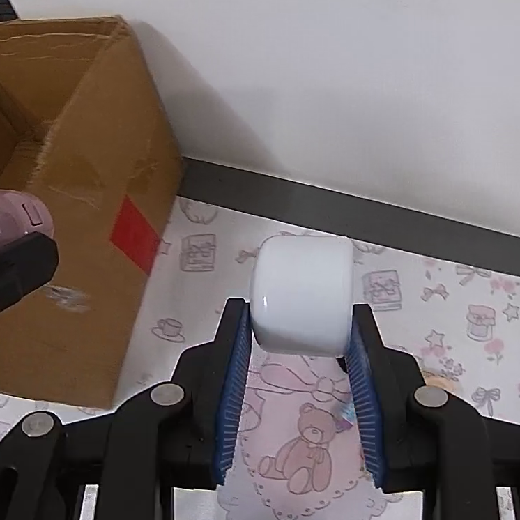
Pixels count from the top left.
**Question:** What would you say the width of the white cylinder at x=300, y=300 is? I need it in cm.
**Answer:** ~2.7 centimetres

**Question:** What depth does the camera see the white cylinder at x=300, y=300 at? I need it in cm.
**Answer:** ~11.1 centimetres

